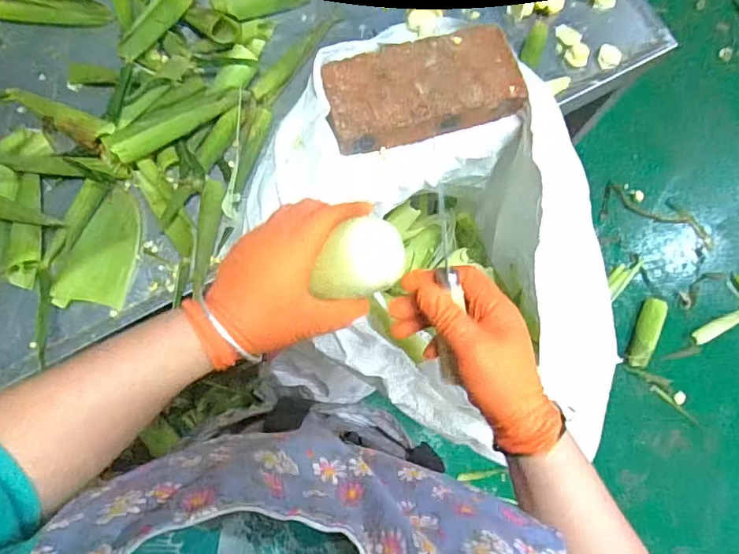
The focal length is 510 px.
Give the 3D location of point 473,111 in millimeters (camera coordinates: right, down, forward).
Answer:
(121, -193, 596)

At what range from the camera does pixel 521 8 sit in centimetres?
67.4

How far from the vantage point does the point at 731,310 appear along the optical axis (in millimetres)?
1429

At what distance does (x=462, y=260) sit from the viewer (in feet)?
2.714

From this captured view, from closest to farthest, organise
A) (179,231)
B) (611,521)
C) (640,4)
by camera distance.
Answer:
(611,521) < (179,231) < (640,4)

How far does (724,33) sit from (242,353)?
188.4cm

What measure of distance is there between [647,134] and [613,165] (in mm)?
165

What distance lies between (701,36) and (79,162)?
179.5 cm

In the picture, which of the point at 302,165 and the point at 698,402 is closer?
the point at 302,165

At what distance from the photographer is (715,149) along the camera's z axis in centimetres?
150.1

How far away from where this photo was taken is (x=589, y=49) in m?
0.665

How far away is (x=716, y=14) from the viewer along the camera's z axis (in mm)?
1601

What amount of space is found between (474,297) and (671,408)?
1.250m

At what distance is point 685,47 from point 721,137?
0.316m

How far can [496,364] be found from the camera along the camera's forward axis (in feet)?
1.187

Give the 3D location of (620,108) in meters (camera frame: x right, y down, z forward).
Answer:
(0.731, -0.490, 1.492)

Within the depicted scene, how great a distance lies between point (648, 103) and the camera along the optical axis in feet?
4.951

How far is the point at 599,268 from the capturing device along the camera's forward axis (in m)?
0.652

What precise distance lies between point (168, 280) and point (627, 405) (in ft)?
4.206

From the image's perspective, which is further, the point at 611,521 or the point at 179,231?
the point at 179,231

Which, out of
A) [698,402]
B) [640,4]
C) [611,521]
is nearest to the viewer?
[611,521]

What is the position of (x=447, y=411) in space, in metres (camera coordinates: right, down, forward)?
(0.091, 0.157, 0.596)

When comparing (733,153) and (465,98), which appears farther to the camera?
(733,153)
